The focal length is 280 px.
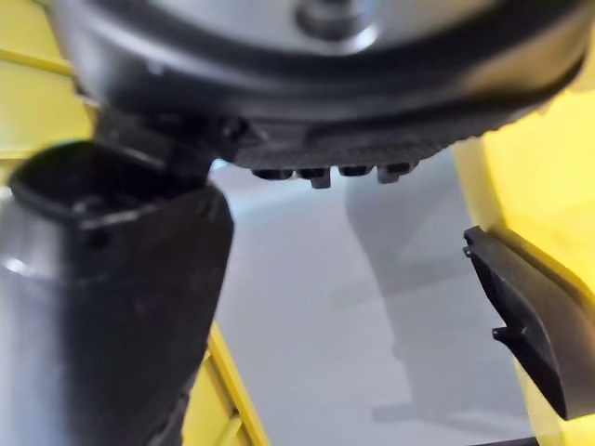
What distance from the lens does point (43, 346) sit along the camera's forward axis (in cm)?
4.2

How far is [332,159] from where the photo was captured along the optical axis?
0.246 ft

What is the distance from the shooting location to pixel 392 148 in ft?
0.22

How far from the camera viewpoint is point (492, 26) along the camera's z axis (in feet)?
0.15

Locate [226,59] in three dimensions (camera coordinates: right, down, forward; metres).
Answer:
(-0.013, -0.028, 0.047)

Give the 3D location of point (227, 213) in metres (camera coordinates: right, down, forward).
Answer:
(-0.018, -0.004, 0.064)

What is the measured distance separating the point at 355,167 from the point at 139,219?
2.88 inches

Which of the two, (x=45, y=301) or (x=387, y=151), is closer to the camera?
(x=45, y=301)

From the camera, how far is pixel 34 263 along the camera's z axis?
39 mm

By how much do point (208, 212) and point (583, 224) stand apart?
0.28 meters

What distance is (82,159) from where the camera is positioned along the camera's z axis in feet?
0.15

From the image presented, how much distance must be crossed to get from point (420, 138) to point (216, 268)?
0.181ft

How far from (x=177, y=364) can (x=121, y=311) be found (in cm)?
2.2

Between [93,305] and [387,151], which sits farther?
[387,151]

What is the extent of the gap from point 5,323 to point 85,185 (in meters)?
0.02

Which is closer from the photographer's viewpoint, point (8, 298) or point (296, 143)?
point (8, 298)

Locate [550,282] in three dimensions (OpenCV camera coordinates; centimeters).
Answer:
(22.0, 4.7, 24.9)

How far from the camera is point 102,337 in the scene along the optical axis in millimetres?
45

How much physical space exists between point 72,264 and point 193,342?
0.109 ft

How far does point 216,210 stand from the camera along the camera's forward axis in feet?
0.20

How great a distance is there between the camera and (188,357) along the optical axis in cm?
6.4
